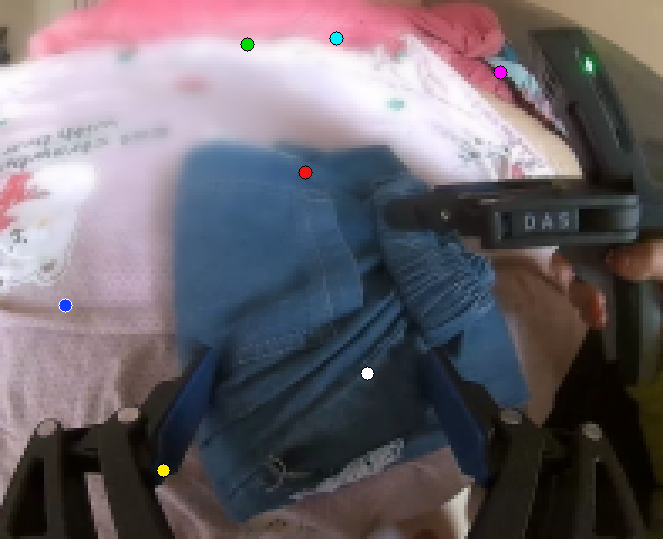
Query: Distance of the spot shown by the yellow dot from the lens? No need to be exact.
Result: 58 mm
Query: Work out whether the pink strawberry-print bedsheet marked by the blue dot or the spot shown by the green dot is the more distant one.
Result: the spot shown by the green dot
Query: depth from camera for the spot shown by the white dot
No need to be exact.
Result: 118 mm
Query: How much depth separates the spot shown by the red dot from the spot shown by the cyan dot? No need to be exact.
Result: 511 mm
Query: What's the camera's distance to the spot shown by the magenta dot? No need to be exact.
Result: 919 mm
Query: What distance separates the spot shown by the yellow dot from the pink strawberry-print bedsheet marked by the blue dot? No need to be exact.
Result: 124 mm
